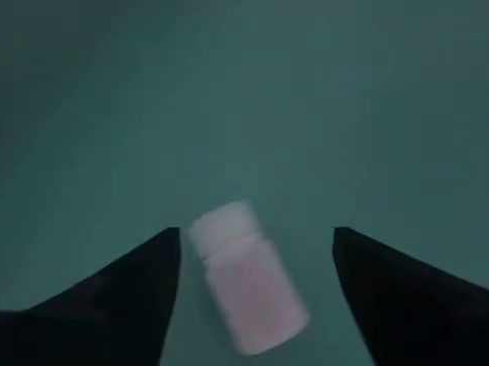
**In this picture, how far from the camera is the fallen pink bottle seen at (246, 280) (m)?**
Approximately 0.144m

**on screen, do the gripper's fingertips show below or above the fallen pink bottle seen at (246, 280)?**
Above

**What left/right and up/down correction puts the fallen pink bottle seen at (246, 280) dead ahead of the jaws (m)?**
0.002m left / 0.033m down

